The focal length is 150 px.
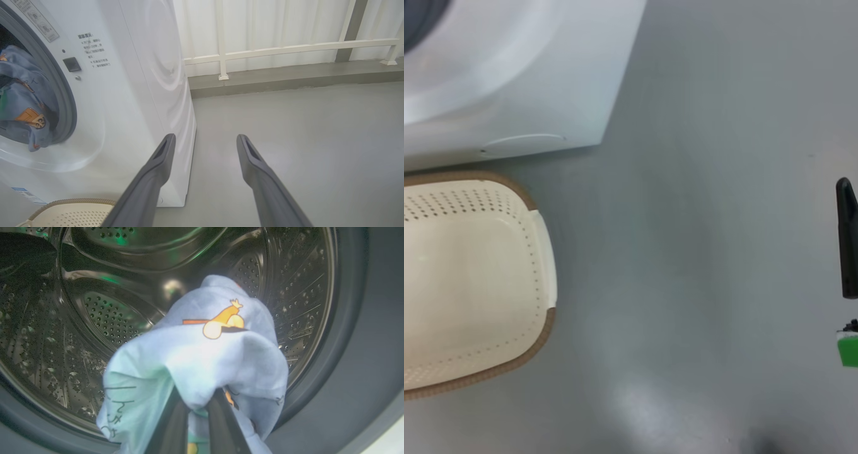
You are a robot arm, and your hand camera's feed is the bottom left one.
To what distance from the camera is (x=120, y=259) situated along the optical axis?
33.2cm

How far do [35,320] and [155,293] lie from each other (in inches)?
9.43

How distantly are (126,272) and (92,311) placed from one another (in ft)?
0.43

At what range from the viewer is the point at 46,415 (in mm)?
162

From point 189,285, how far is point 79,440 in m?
0.35

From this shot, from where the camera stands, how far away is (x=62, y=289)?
326 millimetres

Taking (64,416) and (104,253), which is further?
(104,253)

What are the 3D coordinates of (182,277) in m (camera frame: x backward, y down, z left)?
(-0.366, -0.171, 0.051)

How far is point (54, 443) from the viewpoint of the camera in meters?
0.15

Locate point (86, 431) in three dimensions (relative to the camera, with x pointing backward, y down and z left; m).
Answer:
(-0.183, 0.103, 0.146)

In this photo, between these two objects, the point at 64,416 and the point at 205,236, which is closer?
the point at 64,416

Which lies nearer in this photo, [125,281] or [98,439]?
[98,439]

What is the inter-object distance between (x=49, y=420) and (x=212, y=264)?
0.39m

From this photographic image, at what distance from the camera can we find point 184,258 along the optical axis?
1.142 feet

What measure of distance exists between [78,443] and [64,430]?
2.2cm

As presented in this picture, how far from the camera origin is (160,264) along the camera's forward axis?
34.8 centimetres

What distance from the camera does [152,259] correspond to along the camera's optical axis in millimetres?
340

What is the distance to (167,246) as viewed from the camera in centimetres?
33.0

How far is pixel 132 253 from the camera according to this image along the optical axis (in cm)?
32.7

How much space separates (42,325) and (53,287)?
9.1cm

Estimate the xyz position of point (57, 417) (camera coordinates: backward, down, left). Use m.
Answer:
(-0.171, 0.081, 0.173)
